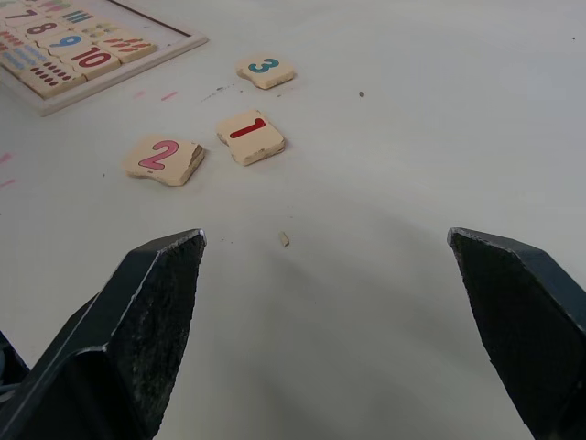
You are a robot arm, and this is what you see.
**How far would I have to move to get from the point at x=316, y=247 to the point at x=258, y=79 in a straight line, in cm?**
13 centimeters

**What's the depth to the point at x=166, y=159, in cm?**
18 centimeters

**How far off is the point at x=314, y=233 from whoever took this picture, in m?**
0.15 meters

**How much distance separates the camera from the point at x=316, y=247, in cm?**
15 centimeters

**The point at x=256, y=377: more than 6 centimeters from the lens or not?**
Yes

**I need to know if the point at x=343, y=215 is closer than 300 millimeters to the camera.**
Yes

